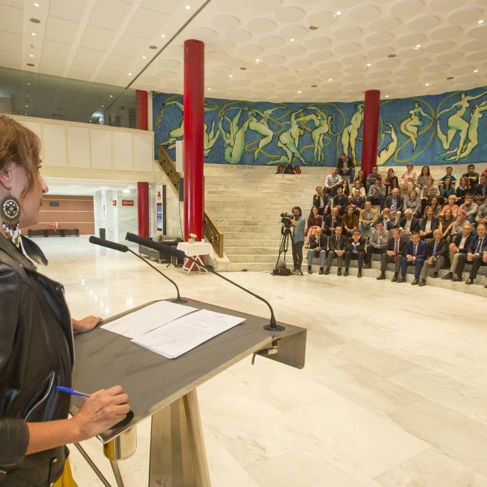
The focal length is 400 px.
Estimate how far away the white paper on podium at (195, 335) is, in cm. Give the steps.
Opposite edges: (132, 340), (244, 319)
True span parallel to the image plane ≈ 33.1 cm
Apparent span = √((244 - 132)² + (340 - 319)²) = 114 px
Distance = focal length × true span / apparent span = 400 × 33.1 / 114 = 116.1 cm
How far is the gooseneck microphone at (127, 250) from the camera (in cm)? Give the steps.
Opposite edges: (90, 235), (186, 301)
True span parallel to the image plane ≈ 35.5 cm
Apparent span = √((186 - 90)² + (301 - 235)²) = 116 px
Distance = focal length × true span / apparent span = 400 × 35.5 / 116 = 122.4 cm
